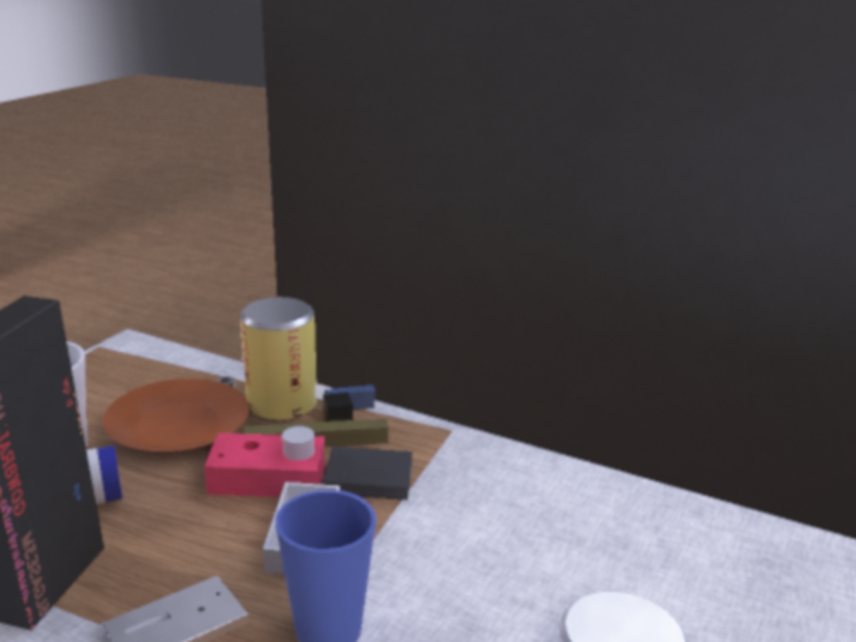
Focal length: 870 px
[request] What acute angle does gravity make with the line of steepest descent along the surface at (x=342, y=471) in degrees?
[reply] 90
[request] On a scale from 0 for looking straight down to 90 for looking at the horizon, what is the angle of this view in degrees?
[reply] 66
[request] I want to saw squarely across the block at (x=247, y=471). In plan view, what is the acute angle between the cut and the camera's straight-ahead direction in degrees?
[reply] 0
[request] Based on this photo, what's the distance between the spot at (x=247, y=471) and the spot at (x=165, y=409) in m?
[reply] 0.18
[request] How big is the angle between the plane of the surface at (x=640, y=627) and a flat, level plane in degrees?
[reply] 0
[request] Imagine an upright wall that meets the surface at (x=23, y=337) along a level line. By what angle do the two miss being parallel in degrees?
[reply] 1
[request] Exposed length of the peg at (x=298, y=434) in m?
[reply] 0.02
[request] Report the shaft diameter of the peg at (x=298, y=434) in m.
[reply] 0.03
